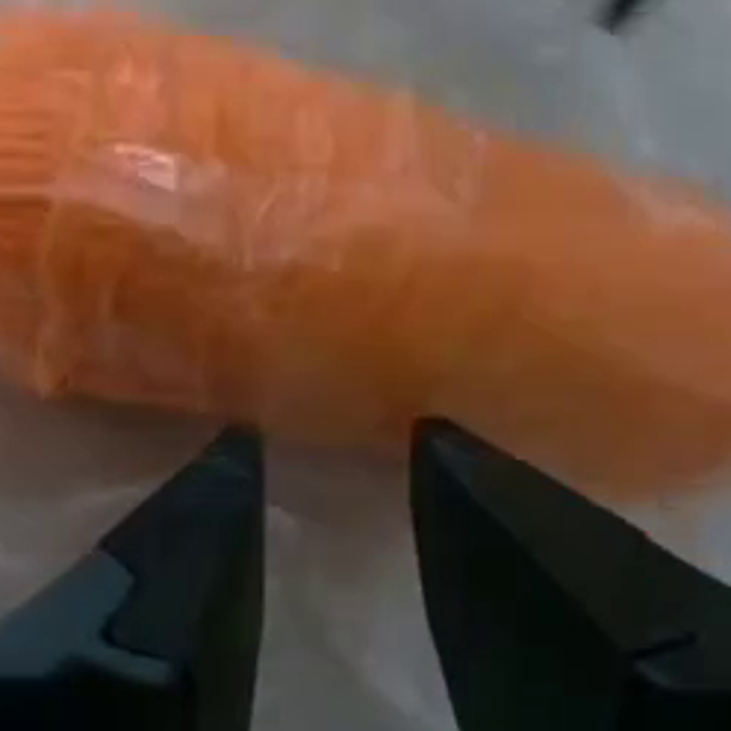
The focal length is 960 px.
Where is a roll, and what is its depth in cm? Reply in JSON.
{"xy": [355, 296], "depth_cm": 10.2}
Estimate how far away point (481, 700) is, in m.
0.08
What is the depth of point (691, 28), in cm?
20.9
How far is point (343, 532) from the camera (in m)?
0.13
